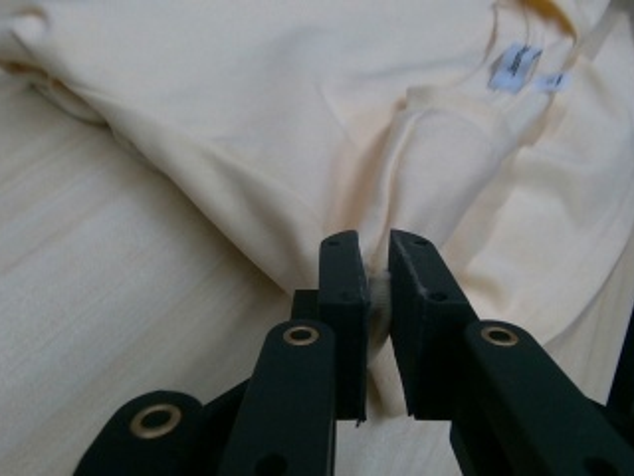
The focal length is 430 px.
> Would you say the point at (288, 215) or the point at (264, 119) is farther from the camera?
point at (264, 119)
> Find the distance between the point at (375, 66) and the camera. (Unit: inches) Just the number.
8.8
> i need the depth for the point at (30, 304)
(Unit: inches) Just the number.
5.4
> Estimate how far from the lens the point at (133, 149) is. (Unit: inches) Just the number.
6.7
